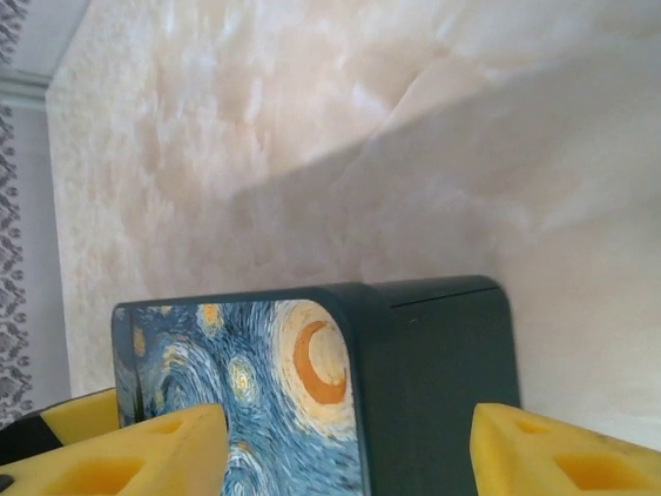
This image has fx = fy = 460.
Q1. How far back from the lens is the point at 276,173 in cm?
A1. 25.0

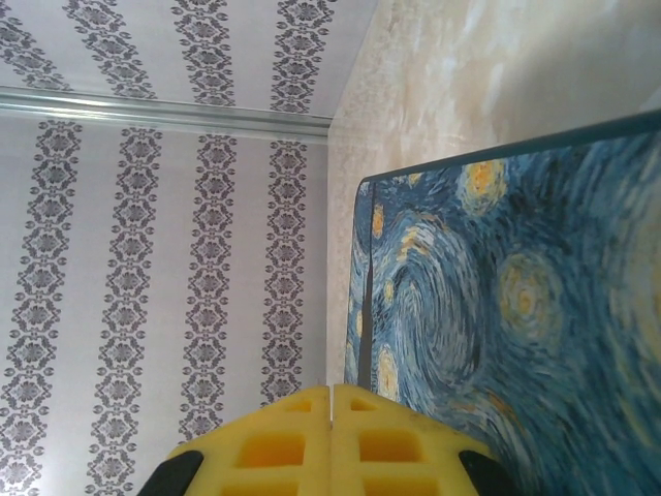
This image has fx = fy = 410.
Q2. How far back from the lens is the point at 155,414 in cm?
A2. 66.8

